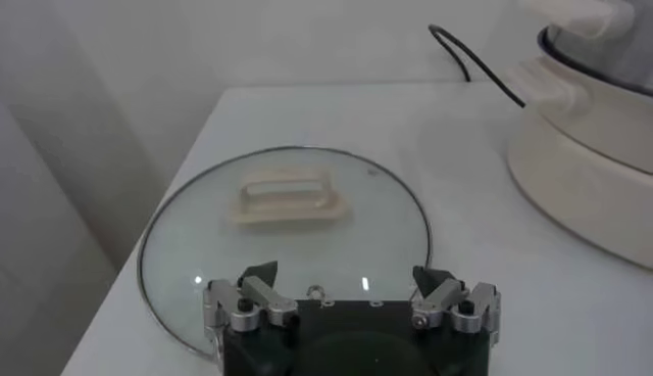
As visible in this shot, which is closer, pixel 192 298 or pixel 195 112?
pixel 192 298

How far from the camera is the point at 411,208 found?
35.8 centimetres

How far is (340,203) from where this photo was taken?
32.2 cm

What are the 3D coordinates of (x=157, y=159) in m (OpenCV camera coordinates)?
(-0.366, -0.063, 0.715)

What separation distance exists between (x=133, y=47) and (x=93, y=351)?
0.52m

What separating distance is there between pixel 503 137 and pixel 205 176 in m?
0.41

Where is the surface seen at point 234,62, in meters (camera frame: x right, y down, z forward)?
(-0.168, -0.225, 0.597)

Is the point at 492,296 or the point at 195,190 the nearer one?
the point at 492,296

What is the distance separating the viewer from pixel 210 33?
566 millimetres

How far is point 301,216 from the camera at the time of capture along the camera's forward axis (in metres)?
0.31

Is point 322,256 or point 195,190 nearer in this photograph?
point 322,256

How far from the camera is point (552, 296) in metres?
0.28

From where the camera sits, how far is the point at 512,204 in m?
0.37

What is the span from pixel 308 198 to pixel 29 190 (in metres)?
0.49

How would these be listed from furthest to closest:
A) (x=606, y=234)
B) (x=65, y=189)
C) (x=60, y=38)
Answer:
1. (x=65, y=189)
2. (x=60, y=38)
3. (x=606, y=234)

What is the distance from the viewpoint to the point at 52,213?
56.1cm

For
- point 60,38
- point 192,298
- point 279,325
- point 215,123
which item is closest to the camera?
point 279,325

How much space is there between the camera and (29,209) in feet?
1.69

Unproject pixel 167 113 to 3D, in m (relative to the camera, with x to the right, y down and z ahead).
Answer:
(-0.313, -0.147, 0.652)

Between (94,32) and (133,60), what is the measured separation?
6.8 centimetres

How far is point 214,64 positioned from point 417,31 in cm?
36.1

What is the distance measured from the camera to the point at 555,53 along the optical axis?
30.5cm

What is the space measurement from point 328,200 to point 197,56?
1.414 ft
